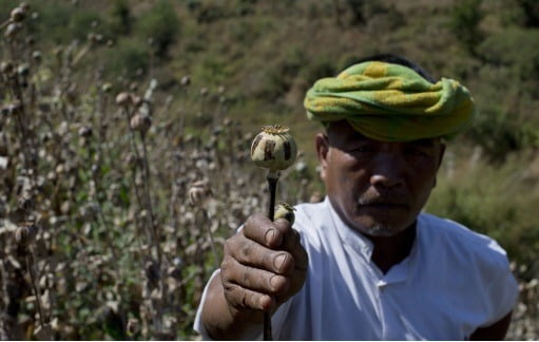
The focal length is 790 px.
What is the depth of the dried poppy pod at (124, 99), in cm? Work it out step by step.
Edge pixels: (115, 98), (131, 98)
True size: about 4.1 cm
Size in pixels = 131 - 115 = 16 px
Distance = focal length * true size / size in pixels = 790 * 4.1 / 16 = 202.4 cm
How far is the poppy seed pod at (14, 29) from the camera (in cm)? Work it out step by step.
Edge pixels: (5, 36), (20, 22)
True size: about 6.0 cm
Size in pixels = sqrt((20 - 5)^2 + (36 - 22)^2) = 21 px
Distance = focal length * true size / size in pixels = 790 * 6.0 / 21 = 225.7 cm
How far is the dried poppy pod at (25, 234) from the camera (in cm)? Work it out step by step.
Edge pixels: (24, 222), (24, 246)
True size: about 4.5 cm
Size in pixels = 246 - 222 = 24 px
Distance = focal length * true size / size in pixels = 790 * 4.5 / 24 = 148.1 cm
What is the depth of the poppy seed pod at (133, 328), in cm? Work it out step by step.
Edge pixels: (133, 317), (133, 337)
True size: about 5.1 cm
Size in pixels = 337 - 317 = 20 px
Distance = focal length * true size / size in pixels = 790 * 5.1 / 20 = 201.4 cm
